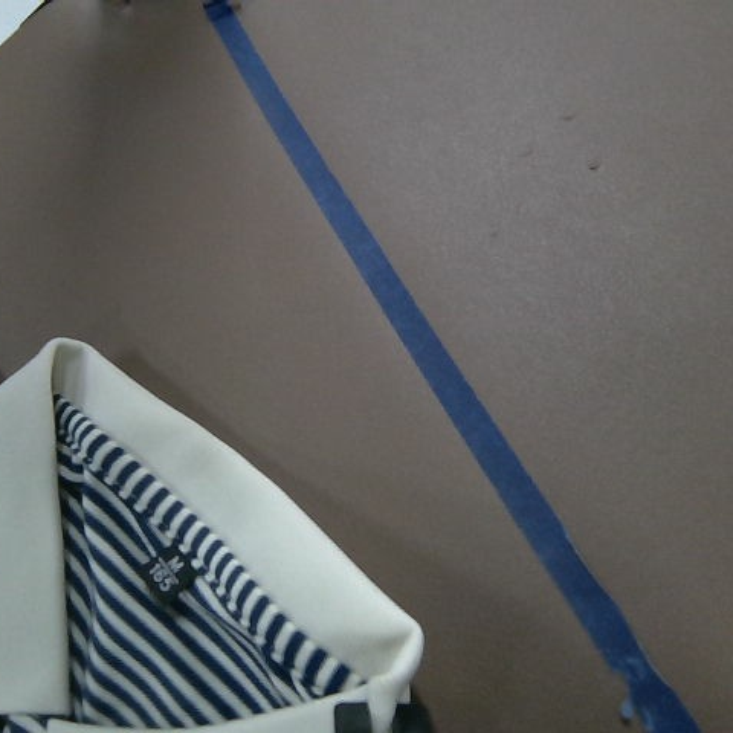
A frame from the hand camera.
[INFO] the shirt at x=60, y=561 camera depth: 0.21 m
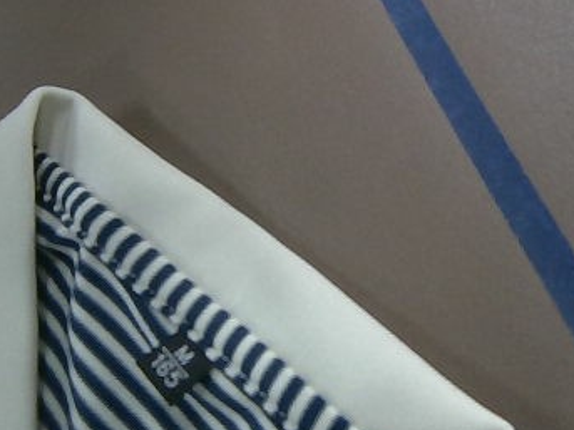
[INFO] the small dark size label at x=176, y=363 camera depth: 0.19 m
